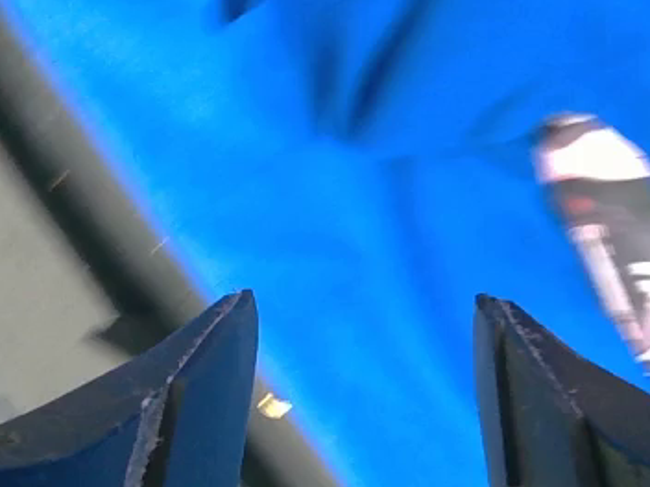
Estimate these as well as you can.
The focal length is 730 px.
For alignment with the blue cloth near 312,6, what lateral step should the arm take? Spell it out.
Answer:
Left: fourteen millimetres.
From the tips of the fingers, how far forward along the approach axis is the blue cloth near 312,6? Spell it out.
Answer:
Seventy-two millimetres.
